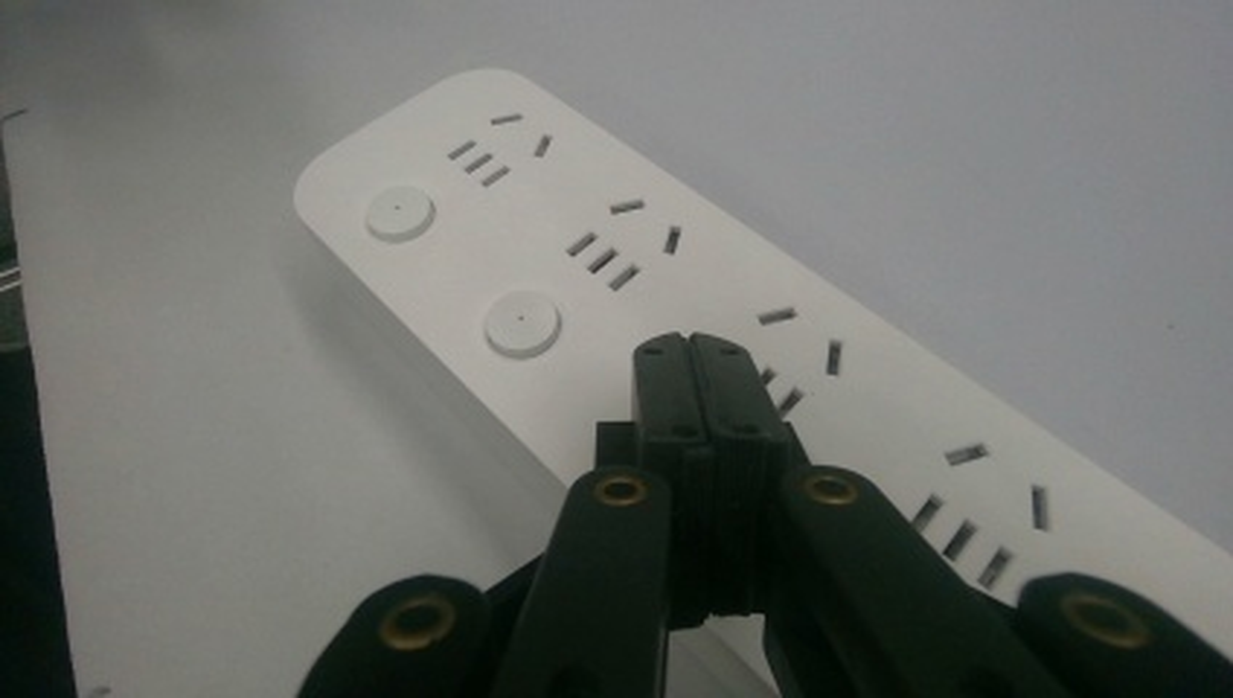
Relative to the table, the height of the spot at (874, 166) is 0.000 m.
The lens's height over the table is 0.140 m.
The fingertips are 0.039 m off the table.
